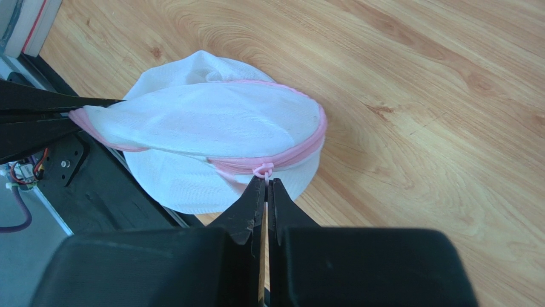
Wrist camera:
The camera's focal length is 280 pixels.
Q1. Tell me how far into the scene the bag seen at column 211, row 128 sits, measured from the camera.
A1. about 14.7 cm

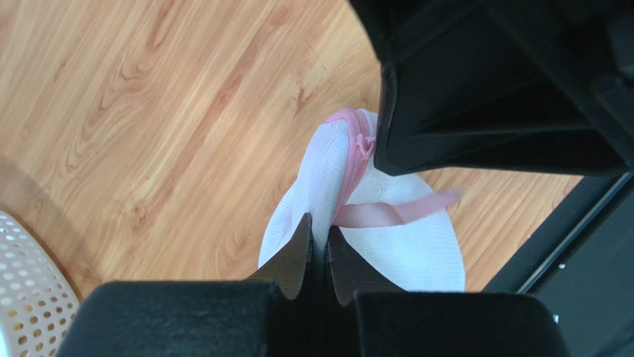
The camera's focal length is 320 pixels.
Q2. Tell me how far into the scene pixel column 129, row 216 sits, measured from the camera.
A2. about 31.6 cm

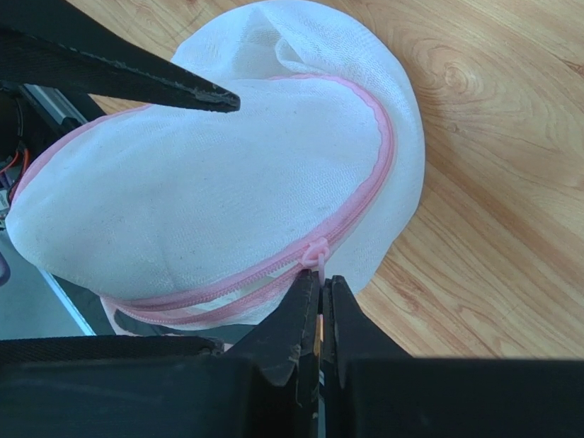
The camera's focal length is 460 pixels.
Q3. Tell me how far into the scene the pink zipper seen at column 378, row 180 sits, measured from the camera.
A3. about 15.8 cm

